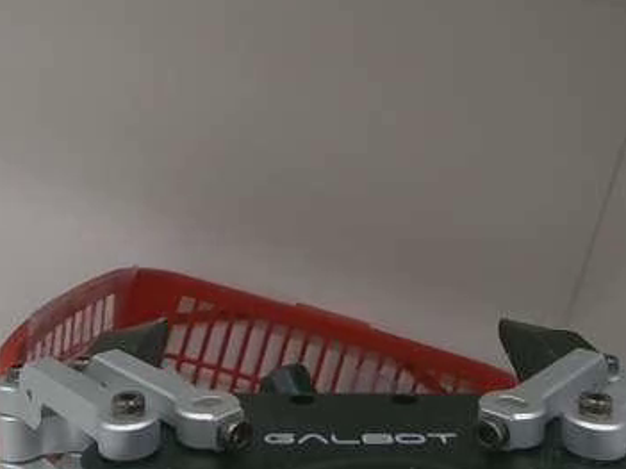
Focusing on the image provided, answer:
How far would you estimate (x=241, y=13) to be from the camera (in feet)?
1.26

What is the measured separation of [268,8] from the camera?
15.10 inches

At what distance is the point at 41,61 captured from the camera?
398 millimetres

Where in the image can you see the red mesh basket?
[275,337]

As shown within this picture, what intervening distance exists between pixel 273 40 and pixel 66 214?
16.1cm

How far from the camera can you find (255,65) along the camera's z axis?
390mm

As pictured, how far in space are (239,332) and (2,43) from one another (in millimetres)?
219

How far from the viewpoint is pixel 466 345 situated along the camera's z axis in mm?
413

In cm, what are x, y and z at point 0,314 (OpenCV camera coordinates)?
(-19.1, 4.9, 42.9)

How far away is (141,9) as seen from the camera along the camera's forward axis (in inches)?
15.29

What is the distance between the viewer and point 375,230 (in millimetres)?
404

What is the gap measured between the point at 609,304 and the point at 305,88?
0.20m

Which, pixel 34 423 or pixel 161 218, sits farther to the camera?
pixel 161 218

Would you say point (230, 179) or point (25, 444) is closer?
point (25, 444)

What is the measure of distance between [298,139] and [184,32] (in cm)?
8.9

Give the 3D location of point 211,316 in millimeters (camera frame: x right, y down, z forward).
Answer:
(-59, 47, 408)

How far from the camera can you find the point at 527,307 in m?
0.41
